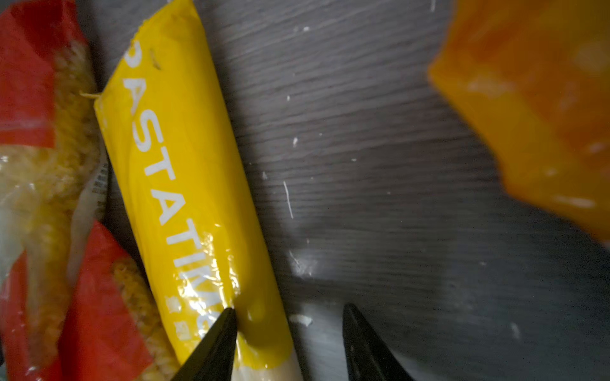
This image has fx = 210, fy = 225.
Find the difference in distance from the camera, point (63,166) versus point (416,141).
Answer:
around 4.0 centimetres
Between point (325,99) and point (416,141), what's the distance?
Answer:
around 3.6 centimetres
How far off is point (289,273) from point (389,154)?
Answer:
around 6.6 centimetres
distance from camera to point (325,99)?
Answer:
around 8.3 centimetres
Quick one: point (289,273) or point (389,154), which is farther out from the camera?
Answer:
point (289,273)
